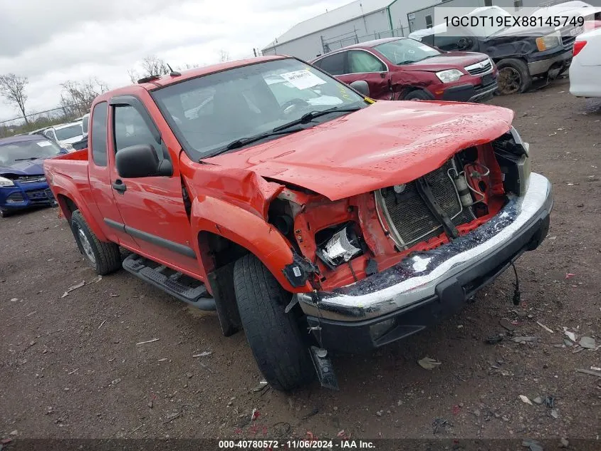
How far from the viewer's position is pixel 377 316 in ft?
7.31

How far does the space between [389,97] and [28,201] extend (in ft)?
24.8

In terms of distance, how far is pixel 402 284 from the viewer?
7.47 ft

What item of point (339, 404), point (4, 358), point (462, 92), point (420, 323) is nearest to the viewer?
point (420, 323)

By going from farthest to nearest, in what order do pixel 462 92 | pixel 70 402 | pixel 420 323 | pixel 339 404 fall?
pixel 462 92
pixel 70 402
pixel 339 404
pixel 420 323

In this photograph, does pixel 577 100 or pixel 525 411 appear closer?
pixel 525 411

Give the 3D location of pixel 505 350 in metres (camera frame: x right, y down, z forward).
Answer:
(1.19, 0.73, 2.85)

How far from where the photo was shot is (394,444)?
2.38m

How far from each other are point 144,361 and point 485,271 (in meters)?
2.53

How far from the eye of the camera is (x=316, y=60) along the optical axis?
10.5m

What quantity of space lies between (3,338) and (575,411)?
4592 millimetres

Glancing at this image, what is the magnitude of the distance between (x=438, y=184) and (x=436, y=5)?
17224 mm

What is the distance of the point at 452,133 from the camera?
8.43 ft

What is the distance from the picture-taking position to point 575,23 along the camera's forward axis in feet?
32.3

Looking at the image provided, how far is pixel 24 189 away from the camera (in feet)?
32.7

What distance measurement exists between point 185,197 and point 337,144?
3.44 ft

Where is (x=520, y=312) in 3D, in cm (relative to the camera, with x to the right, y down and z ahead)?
(143, 57, 319)

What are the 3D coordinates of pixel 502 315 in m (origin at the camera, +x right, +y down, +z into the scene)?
(1.32, 0.59, 3.21)

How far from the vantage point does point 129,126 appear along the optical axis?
12.2ft

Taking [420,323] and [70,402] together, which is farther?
[70,402]

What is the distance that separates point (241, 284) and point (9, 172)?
9316mm

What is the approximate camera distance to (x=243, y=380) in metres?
3.16

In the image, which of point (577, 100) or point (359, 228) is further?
point (577, 100)
